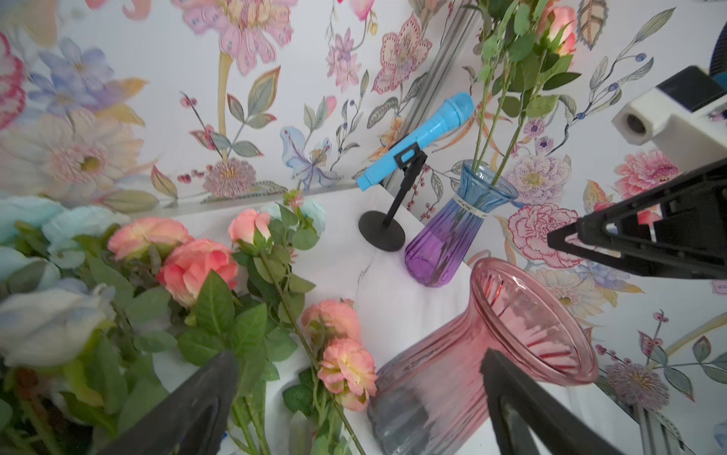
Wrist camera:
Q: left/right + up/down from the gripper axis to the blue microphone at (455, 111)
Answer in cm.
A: right by 15.8 cm, up by 5.1 cm
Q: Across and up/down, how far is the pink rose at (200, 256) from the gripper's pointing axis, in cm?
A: left by 16.8 cm, down by 6.4 cm
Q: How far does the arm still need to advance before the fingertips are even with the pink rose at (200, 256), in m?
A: about 0.162 m
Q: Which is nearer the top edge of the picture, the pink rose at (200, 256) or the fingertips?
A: the pink rose at (200, 256)
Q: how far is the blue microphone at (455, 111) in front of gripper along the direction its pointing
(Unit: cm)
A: about 38.9 cm
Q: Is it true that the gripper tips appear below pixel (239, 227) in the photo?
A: yes
